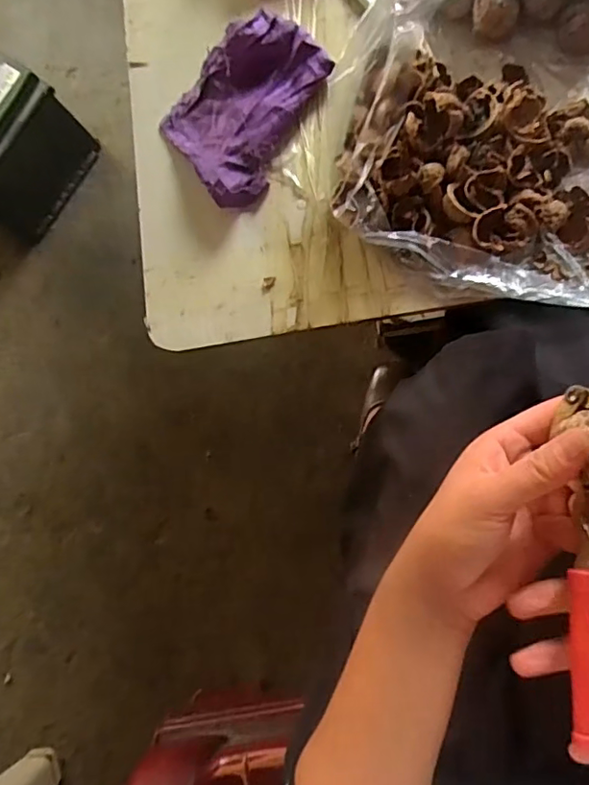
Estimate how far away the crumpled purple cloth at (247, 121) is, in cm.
48.0
